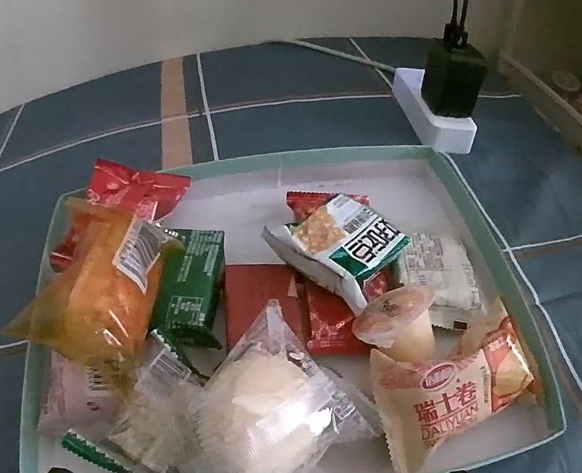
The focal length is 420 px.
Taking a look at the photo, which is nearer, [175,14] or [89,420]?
[89,420]

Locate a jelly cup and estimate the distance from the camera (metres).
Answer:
[395, 321], 0.203 metres

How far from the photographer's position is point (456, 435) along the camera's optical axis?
201 millimetres

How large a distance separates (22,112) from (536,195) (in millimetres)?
583

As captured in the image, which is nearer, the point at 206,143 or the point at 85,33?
the point at 206,143

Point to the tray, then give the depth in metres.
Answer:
[384, 182], 0.334 metres

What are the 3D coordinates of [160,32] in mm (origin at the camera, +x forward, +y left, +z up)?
(480, 154, 271)

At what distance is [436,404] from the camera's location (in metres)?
0.178

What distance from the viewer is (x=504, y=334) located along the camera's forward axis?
7.70 inches

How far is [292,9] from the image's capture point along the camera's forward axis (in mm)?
505

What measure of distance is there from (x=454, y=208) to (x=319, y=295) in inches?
5.47

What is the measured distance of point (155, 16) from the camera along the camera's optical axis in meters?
0.464

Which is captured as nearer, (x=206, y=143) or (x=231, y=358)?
(x=231, y=358)

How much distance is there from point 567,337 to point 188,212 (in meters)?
0.288

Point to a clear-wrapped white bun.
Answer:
(268, 414)

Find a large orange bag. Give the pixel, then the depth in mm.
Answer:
[100, 290], 167 mm

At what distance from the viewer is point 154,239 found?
0.682ft

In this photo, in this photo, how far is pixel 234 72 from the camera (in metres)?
0.469

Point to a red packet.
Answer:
(134, 183)

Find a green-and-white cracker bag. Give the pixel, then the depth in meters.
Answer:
[344, 245], 0.229 meters

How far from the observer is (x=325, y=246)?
227 mm

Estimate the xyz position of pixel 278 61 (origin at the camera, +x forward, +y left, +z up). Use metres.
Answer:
(0.488, 0.010, 0.216)
